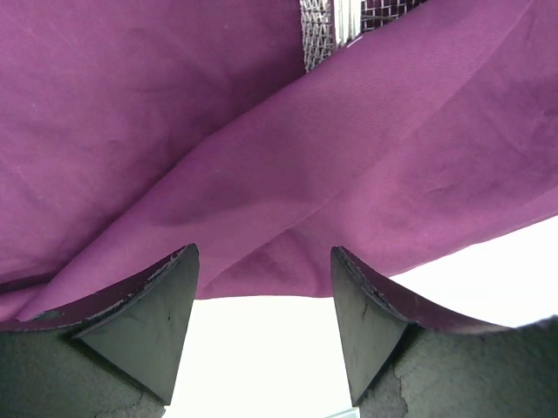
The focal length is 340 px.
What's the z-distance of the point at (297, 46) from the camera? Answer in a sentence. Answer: The point at (297, 46) appears at a camera distance of 195 millimetres.
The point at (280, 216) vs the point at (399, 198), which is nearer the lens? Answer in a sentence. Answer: In the comparison between the point at (280, 216) and the point at (399, 198), the closer to the camera is the point at (280, 216).
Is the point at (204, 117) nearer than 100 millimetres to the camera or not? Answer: No.
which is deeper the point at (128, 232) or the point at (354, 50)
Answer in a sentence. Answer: Between the point at (354, 50) and the point at (128, 232), the one that lies farther from the camera is the point at (128, 232).
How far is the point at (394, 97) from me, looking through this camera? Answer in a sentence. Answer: The point at (394, 97) has a depth from the camera of 148 millimetres.
